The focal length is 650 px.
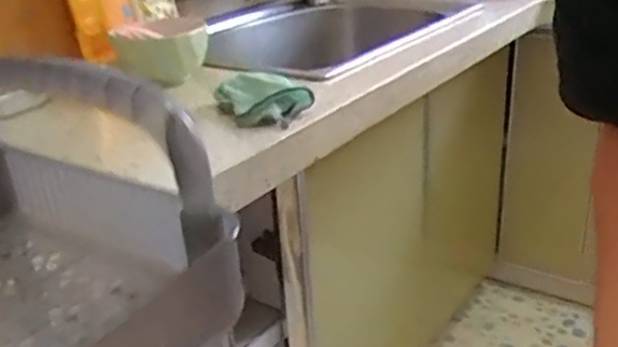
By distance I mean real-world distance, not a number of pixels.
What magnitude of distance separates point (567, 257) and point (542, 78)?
43.6 centimetres

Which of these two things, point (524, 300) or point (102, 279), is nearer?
point (102, 279)

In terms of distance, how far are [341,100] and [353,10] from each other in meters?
0.68

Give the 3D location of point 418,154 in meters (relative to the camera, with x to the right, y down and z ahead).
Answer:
(0.204, -0.035, 1.211)

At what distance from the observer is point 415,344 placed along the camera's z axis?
4.647 feet

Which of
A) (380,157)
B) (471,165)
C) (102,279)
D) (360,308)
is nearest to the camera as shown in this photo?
(102,279)

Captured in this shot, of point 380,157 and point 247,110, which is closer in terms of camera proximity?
point 247,110

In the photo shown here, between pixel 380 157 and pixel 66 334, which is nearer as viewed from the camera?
pixel 66 334

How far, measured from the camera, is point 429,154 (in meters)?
1.24

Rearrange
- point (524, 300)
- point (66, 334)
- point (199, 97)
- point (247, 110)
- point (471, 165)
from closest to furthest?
1. point (66, 334)
2. point (247, 110)
3. point (199, 97)
4. point (471, 165)
5. point (524, 300)

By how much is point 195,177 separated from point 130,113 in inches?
1.63

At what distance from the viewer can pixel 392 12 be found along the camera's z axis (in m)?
1.46

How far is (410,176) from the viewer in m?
1.21

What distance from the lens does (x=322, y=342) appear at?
118.4 centimetres

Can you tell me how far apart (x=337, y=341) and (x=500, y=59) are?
2.190ft

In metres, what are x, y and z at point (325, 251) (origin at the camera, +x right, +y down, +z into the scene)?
(0.028, 0.130, 1.078)

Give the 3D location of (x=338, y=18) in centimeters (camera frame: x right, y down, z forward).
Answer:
(6.3, -33.0, 138.7)

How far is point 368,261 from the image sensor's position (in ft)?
3.93

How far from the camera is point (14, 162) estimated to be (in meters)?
0.40

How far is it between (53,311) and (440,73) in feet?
2.46

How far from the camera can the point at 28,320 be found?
320 millimetres

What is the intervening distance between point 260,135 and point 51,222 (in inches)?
12.69

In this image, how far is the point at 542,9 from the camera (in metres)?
1.28
